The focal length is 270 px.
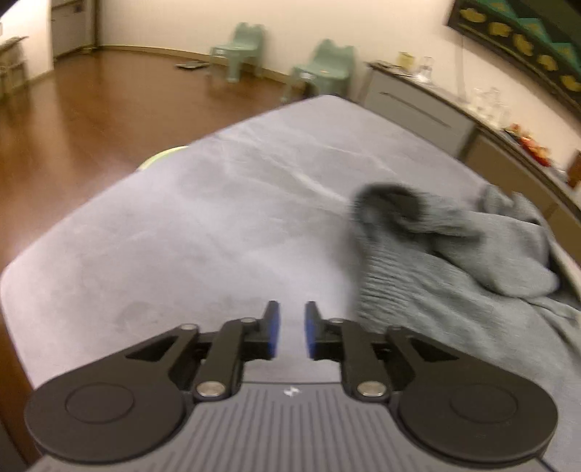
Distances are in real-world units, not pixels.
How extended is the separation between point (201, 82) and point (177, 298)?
2.217 metres

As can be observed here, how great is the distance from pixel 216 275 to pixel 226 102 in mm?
1729

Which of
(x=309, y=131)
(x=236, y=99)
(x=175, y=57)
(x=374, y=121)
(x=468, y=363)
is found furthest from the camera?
(x=175, y=57)

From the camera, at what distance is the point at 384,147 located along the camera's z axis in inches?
16.85

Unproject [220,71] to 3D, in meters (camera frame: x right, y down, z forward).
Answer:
(-0.610, -1.489, 1.910)

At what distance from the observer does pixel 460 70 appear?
1.083 meters

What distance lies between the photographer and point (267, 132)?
0.398 metres

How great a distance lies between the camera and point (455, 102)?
103.3 cm

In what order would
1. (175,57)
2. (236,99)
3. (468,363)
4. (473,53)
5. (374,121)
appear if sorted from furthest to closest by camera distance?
(175,57)
(236,99)
(473,53)
(374,121)
(468,363)

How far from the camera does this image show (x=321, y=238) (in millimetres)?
265

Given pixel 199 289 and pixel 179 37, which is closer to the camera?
pixel 199 289

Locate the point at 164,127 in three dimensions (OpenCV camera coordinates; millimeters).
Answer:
(-746, -691, 1349)

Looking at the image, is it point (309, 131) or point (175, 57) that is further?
point (175, 57)

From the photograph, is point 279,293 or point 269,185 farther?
point 269,185

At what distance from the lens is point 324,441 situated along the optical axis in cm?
4.5

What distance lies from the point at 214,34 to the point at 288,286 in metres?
2.516

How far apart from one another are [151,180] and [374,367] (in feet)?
1.012

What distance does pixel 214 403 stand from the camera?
0.180ft

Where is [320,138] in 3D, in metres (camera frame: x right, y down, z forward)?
(0.045, -0.172, 0.410)

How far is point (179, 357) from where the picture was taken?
0.071 m

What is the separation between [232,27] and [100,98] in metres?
1.283

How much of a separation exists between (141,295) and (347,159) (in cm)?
32.1

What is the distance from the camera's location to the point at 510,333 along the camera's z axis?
0.201 m
